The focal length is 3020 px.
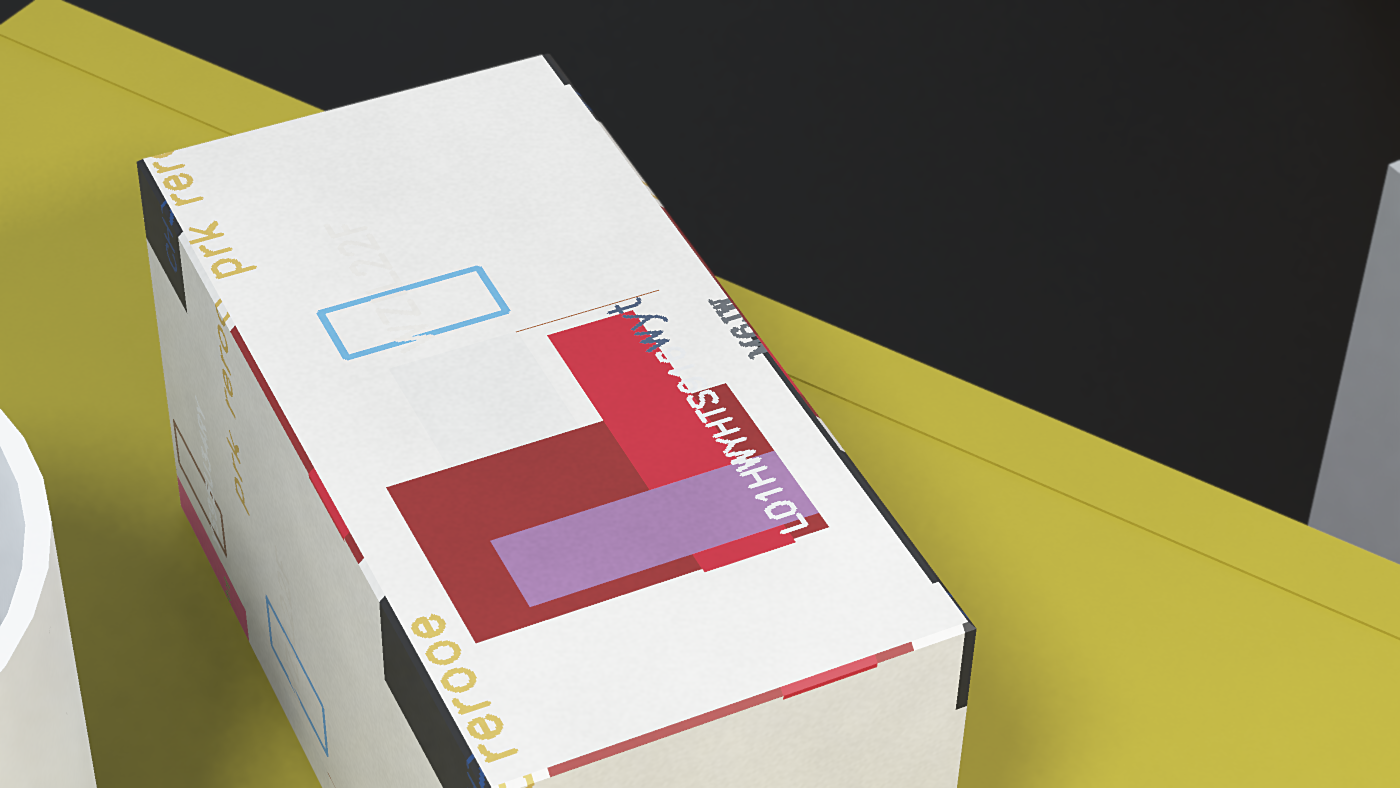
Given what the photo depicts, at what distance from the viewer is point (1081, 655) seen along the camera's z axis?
45.1cm

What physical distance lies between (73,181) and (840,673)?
8.92 inches

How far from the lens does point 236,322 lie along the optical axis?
0.398 meters

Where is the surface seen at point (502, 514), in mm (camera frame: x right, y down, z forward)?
(-24, 15, 372)

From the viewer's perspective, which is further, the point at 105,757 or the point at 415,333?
the point at 105,757

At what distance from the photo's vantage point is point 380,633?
366mm

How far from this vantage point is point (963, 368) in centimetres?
242.7

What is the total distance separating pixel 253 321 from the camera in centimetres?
39.8

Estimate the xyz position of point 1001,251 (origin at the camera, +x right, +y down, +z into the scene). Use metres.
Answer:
(0.253, -0.120, 2.537)

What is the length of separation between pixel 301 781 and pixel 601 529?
0.274ft

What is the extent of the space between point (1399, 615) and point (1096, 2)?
7.871 ft

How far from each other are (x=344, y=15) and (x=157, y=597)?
2.354m

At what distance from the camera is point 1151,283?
251.1 centimetres

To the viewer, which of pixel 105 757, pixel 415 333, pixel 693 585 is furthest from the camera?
pixel 105 757

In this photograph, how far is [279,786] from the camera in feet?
1.408

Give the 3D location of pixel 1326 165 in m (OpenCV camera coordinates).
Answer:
(0.547, -0.199, 2.635)

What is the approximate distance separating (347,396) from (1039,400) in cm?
203.8

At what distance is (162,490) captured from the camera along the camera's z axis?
1.551 ft

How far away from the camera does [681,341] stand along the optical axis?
1.302 feet

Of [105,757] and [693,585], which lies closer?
[693,585]

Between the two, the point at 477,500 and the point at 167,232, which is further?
the point at 167,232

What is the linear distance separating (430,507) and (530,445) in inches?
0.65

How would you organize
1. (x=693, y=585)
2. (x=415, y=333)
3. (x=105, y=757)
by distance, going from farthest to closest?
(x=105, y=757) > (x=415, y=333) > (x=693, y=585)
